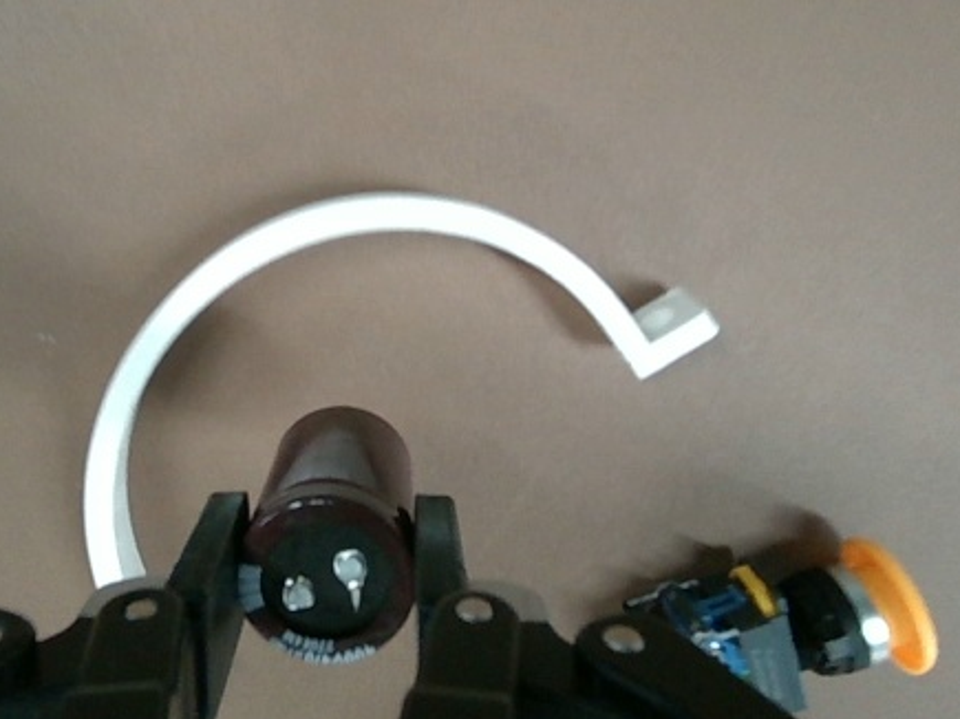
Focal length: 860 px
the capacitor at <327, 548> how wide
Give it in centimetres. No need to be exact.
3
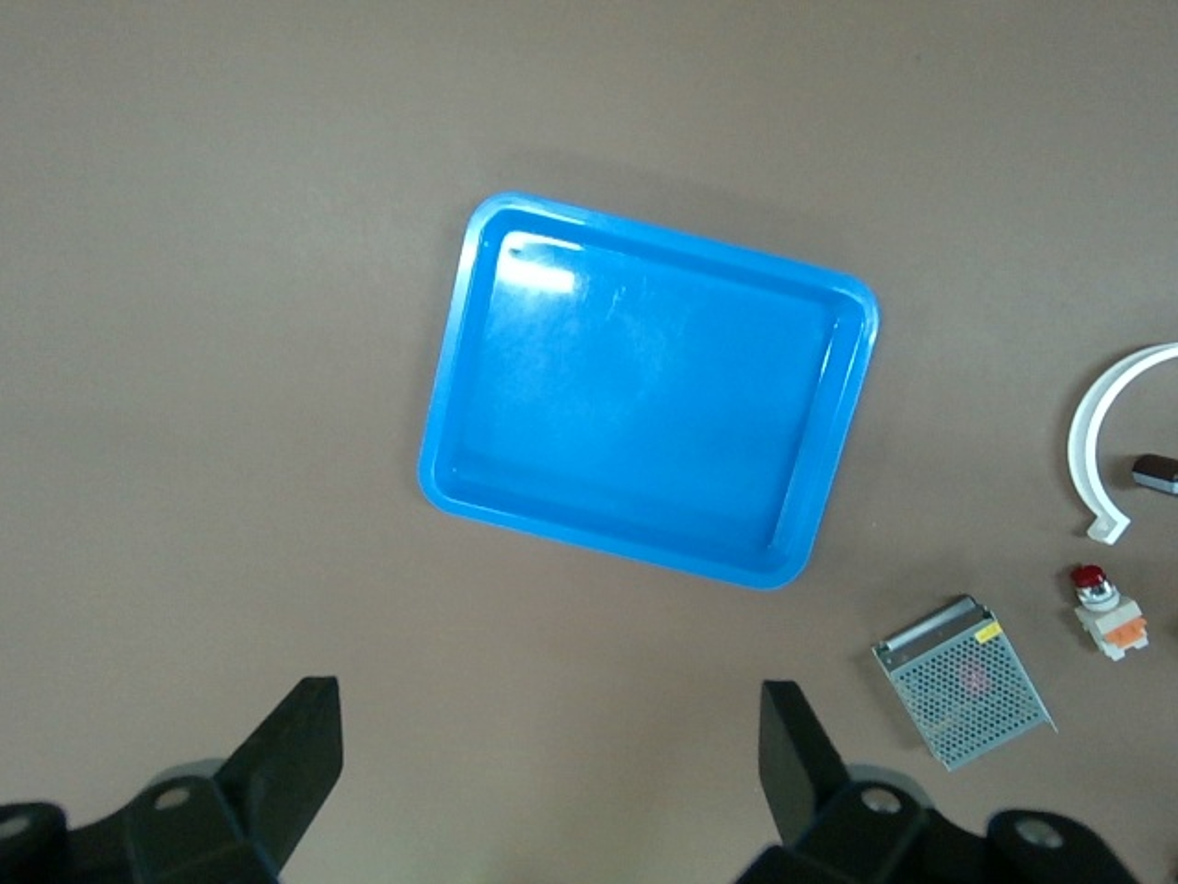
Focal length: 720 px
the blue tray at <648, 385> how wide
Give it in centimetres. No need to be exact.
33
